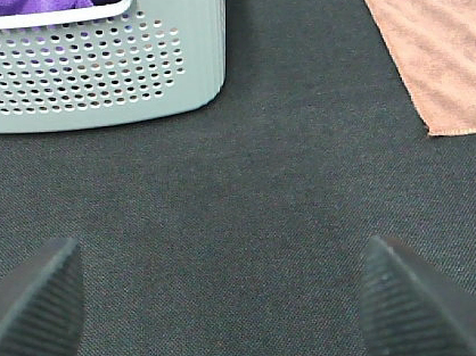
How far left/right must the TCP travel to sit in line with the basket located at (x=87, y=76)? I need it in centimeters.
For the basket located at (x=87, y=76): 9.8 centimeters left.
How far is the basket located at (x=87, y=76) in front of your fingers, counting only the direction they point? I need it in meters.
Looks like 0.315 meters.
